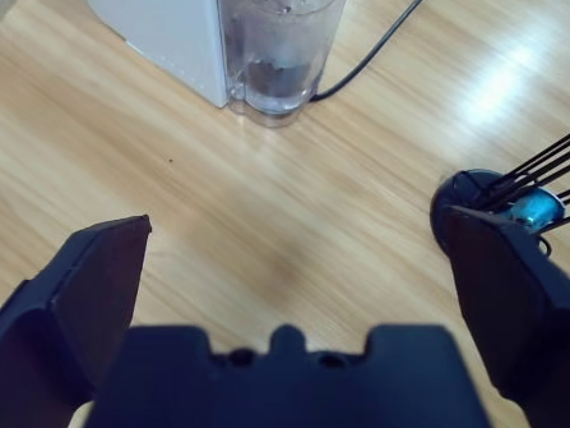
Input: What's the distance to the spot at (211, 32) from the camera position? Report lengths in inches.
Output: about 12 in
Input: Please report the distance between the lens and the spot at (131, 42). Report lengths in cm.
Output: about 40 cm
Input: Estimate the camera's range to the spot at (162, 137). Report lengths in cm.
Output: about 38 cm
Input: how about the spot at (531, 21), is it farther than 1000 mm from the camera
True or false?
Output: false
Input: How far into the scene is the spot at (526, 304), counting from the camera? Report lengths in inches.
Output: about 3 in
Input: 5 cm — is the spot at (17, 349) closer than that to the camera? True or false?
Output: false
